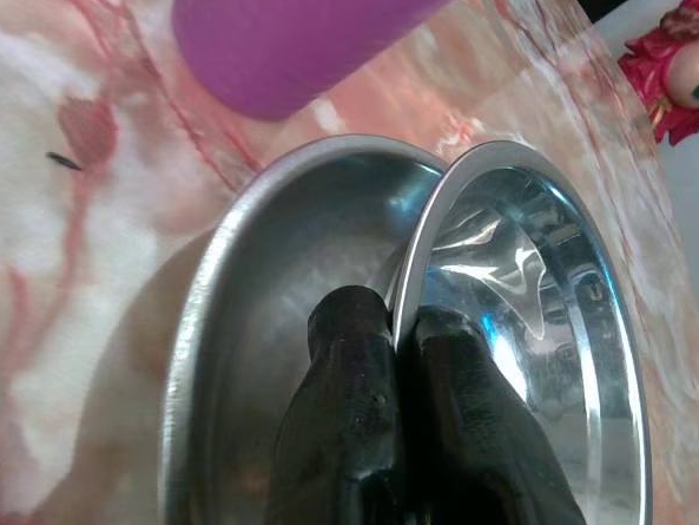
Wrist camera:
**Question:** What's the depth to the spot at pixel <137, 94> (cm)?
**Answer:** It's 14.3 centimetres away.

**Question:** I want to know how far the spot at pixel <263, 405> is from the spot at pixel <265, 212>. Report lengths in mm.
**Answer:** Roughly 52 millimetres in a straight line.

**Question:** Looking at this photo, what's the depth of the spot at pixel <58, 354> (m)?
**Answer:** 0.105 metres.

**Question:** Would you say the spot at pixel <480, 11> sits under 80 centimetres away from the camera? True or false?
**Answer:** True.

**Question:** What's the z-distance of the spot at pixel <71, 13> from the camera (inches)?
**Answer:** It's about 5.4 inches away.

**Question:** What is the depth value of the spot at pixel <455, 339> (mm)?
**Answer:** 79 millimetres or so.

